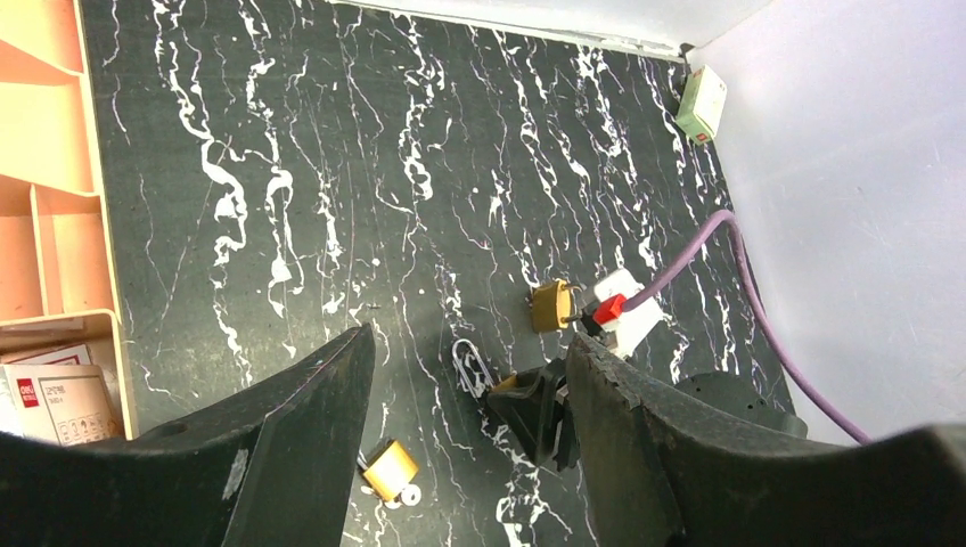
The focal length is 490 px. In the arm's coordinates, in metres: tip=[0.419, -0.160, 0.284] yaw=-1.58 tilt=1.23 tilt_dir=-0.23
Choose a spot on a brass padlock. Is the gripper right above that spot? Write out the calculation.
Brass padlock: pixel (391, 472)
Spot straight below the gripper: (279, 389)
Error right in the image ~ 0.087 m
Error up in the image ~ -0.061 m
Image right, in the arm's axes = (cos(yaw), sin(yaw)) = (cos(-1.58), sin(-1.58)) = (-0.009, -1.000)
Image up, in the arm's axes = (-sin(yaw), cos(yaw)) = (1.000, -0.009)
Move = error right * image right + error up * image up = 0.087 * (-0.009, -1.000) + (-0.061) * (1.000, -0.009) = (-0.062, -0.086) m
Target = tip + move = (0.419, -0.160) + (-0.062, -0.086) = (0.357, -0.246) m
Length of the move = sqrt((-0.062)**2 + (-0.086)**2) = 0.106 m
Lined up (within 0.02 m)? 0.106 >= 0.02, so no
